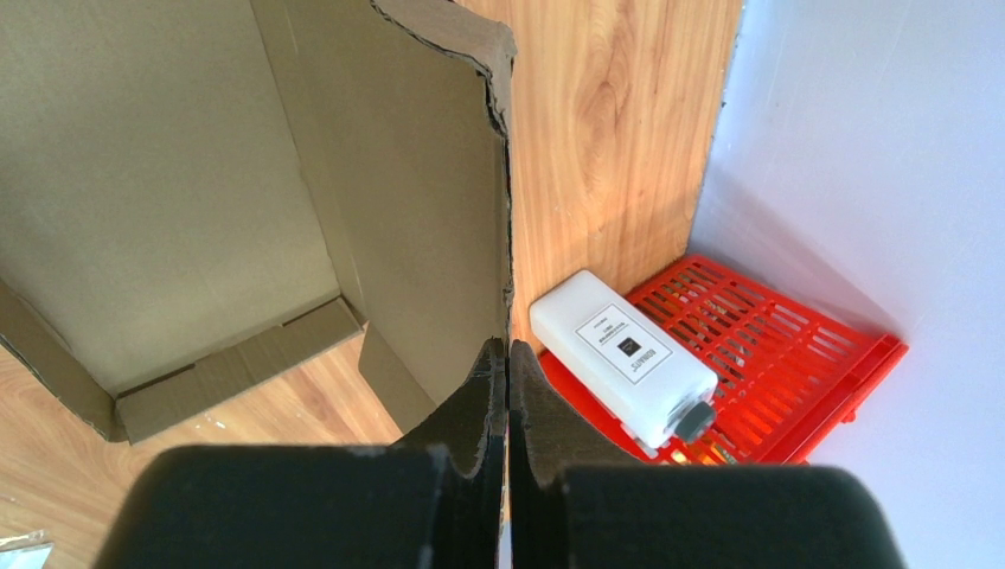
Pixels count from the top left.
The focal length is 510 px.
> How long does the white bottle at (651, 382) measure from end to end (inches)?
I'd put the white bottle at (651, 382) at 7 inches.
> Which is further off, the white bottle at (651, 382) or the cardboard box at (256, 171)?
The white bottle is farther.
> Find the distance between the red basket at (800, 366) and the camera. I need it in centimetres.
The red basket at (800, 366) sits about 49 centimetres away.
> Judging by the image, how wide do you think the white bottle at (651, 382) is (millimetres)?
Looks like 81 millimetres.
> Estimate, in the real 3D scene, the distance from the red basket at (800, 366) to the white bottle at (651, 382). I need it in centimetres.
Somewhere around 19 centimetres.
